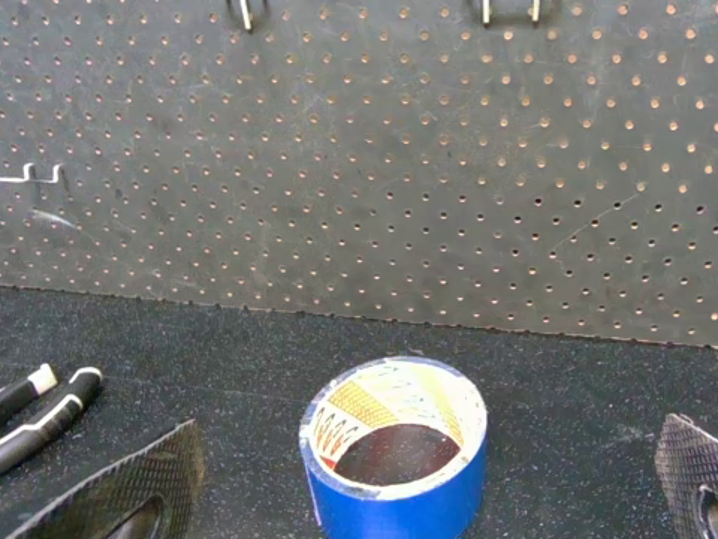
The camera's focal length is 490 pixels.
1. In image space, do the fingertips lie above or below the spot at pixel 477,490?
Above
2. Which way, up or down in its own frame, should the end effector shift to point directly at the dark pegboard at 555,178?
Down
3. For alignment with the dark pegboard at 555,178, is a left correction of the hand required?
Nope
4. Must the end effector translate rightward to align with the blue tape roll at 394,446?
Nope
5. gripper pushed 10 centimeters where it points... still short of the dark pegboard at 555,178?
Yep
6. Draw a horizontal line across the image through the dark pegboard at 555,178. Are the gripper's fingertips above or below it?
Below
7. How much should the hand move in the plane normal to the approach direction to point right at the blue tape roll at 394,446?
Left 2.4 centimeters; down 14.7 centimeters
